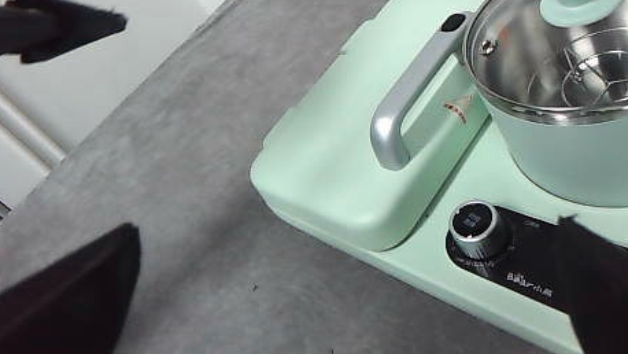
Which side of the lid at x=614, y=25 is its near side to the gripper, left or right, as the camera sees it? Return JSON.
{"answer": "left"}

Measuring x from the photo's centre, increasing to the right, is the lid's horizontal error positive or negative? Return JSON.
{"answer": "positive"}

